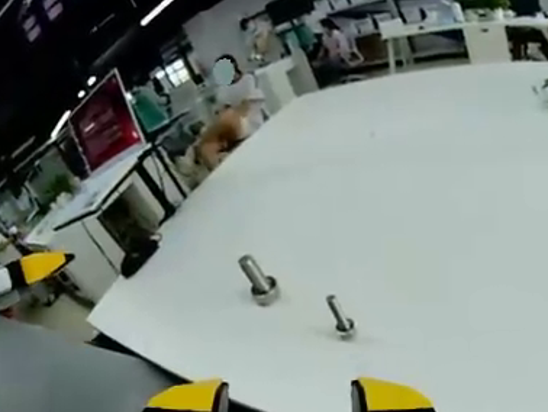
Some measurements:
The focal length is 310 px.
distance camera to the thinner upright stud at x=341, y=318 (centimeters) = 27.3
camera distance the surface at x=370, y=119 minus the surface at x=503, y=273 (centimeters) = 49.7
estimated depth of the surface at x=344, y=71 (centimeters) = 422.7
depth at the surface at x=429, y=15 (centimeters) = 254.4
the surface at x=271, y=376 depth (centimeters) = 28.2
the surface at x=403, y=100 camera distance (centimeters) = 78.2
